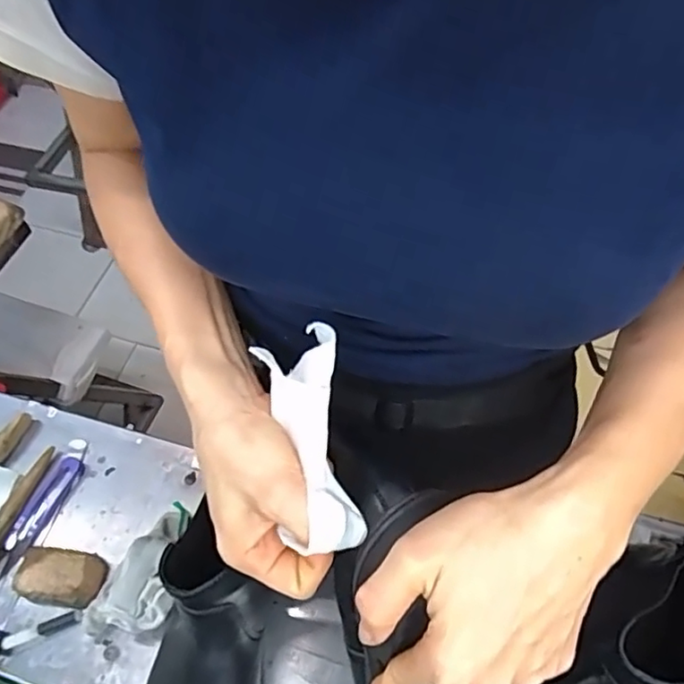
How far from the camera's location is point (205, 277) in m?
0.365

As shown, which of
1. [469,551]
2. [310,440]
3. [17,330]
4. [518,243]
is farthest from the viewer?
[17,330]

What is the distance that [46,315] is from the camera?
117.5 centimetres

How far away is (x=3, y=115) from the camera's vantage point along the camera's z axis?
2136 millimetres

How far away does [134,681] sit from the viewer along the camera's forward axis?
19.38 inches

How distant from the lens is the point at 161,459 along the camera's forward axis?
599mm

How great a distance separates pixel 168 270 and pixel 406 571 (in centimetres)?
21.5

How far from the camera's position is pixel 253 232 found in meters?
0.253

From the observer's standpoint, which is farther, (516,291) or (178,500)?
(178,500)

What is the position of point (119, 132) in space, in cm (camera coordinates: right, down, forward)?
(-14.1, -13.2, 37.9)

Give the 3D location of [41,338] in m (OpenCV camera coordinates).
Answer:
(-0.574, -0.006, 1.143)

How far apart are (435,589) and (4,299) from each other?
3.607 feet

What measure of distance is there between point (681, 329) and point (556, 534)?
0.130 metres

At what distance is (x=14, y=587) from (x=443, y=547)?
0.444 meters

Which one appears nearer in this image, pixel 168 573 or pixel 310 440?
pixel 310 440

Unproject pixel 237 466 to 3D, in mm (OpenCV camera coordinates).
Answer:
(-51, 61, 290)

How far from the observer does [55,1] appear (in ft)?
0.759

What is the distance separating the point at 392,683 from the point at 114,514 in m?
0.366

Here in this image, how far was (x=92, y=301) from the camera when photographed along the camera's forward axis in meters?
1.703

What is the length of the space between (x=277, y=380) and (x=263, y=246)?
8.9cm

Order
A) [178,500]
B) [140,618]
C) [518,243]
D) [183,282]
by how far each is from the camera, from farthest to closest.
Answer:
1. [178,500]
2. [140,618]
3. [183,282]
4. [518,243]

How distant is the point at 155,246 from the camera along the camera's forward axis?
1.184ft

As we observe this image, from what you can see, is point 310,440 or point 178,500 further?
point 178,500
